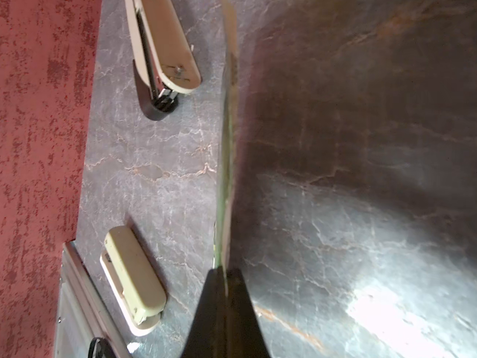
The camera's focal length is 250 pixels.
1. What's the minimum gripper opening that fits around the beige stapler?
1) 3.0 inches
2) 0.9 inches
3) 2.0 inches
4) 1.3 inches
3) 2.0 inches
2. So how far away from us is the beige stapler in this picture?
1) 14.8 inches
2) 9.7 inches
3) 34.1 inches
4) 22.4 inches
2) 9.7 inches
